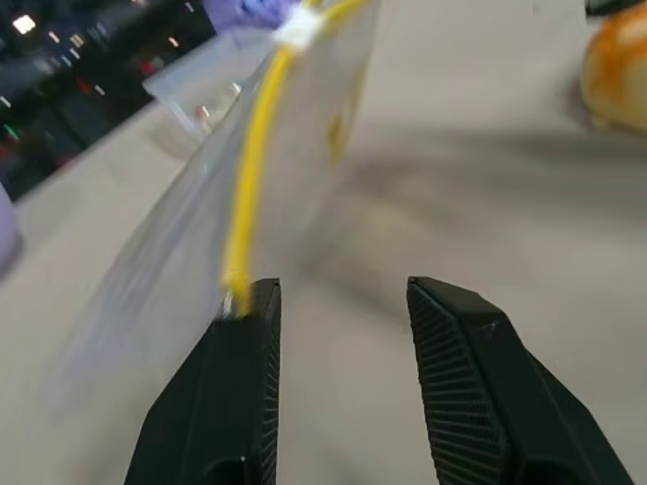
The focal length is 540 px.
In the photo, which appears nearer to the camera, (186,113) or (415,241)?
(415,241)

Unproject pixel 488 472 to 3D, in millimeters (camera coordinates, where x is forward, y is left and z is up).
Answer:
(66, -20, -28)

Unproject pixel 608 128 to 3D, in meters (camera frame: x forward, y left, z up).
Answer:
(0.237, -0.122, 0.049)

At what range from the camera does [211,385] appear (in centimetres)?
6.9

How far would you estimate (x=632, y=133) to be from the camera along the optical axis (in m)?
0.23

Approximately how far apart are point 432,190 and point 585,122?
7.4cm

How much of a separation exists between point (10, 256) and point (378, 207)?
296 millimetres

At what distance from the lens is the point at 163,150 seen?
18.29 inches

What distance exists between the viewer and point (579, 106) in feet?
0.84

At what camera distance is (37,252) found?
40.5 centimetres

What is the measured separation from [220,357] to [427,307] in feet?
0.13

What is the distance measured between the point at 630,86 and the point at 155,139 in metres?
0.39

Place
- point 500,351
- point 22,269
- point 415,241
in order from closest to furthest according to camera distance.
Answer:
point 500,351 < point 415,241 < point 22,269

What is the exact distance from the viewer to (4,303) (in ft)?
1.18

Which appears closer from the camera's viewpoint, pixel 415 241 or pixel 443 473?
pixel 443 473

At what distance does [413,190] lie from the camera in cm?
25.6

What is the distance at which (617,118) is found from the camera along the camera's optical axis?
0.769ft

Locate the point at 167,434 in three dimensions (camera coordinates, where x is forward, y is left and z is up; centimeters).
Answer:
(6.4, 1.9, -2.4)

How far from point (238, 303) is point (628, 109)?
208mm

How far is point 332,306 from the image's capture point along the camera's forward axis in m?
0.22

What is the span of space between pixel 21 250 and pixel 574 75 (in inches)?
16.01

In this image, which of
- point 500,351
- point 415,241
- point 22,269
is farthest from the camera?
point 22,269

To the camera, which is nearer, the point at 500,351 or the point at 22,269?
the point at 500,351
